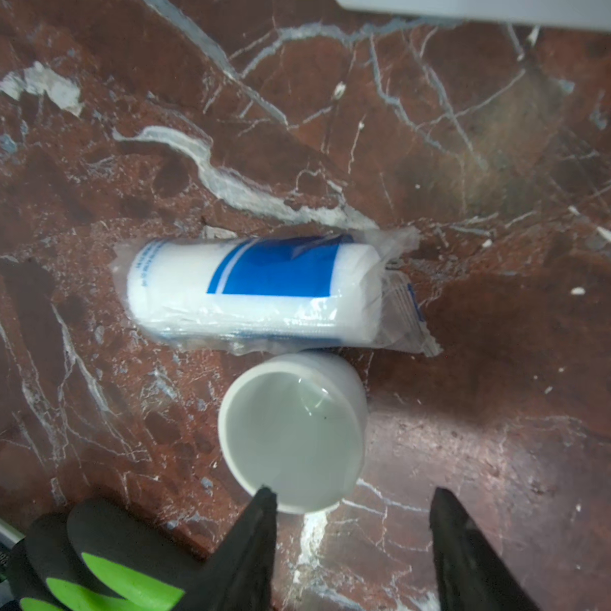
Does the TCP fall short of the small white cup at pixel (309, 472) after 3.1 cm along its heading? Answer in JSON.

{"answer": false}

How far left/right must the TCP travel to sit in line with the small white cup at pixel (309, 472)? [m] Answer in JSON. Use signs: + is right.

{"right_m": -0.011}

